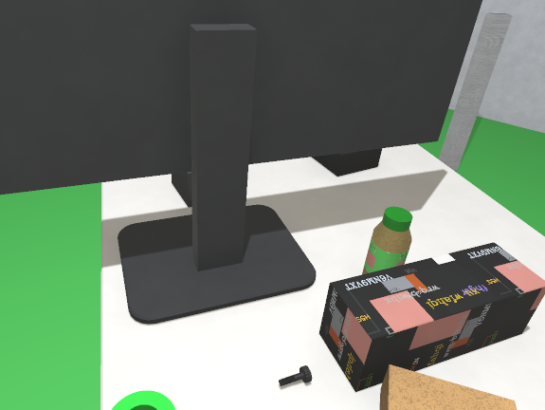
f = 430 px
What distance separates the bottle at (x=390, y=241) from the camera in centimeters? Format: JSON Answer: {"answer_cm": 48.0}
Along the viewing direction, how far away is the bolt at (x=301, y=375) in centimeters? Format: JSON Answer: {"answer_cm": 40.0}
Which of these two is further from the camera: pixel (x=279, y=237), pixel (x=306, y=142)? Format: JSON Answer: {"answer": "pixel (x=279, y=237)"}
